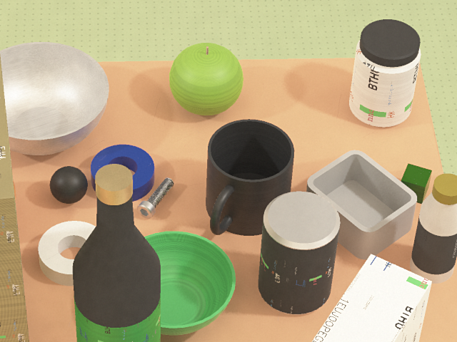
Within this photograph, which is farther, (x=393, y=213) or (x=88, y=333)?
(x=393, y=213)

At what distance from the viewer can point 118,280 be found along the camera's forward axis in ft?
4.15

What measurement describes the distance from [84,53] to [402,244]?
40.9cm

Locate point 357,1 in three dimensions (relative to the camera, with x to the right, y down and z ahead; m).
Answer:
(0.273, -0.360, 3.186)

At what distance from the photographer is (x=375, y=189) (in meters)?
1.60

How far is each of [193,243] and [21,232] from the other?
187mm

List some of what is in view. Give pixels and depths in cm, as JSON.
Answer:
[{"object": "ball", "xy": [68, 184], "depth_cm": 156.4}, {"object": "bolt", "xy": [155, 199], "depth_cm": 158.2}]

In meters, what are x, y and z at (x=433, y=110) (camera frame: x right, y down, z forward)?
(0.404, -0.120, 2.971)

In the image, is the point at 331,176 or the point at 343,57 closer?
the point at 331,176

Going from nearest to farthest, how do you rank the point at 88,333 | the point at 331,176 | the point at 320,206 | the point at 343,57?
1. the point at 88,333
2. the point at 320,206
3. the point at 331,176
4. the point at 343,57

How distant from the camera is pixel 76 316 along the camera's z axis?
1331 millimetres

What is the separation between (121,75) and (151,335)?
0.48 m

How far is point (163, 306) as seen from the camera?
4.920ft

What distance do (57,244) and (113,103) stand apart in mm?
229

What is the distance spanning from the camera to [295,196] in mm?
1464

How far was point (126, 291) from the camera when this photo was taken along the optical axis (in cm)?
127.0

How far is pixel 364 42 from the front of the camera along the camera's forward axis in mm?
1621

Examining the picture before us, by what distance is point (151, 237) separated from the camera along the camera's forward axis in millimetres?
1507
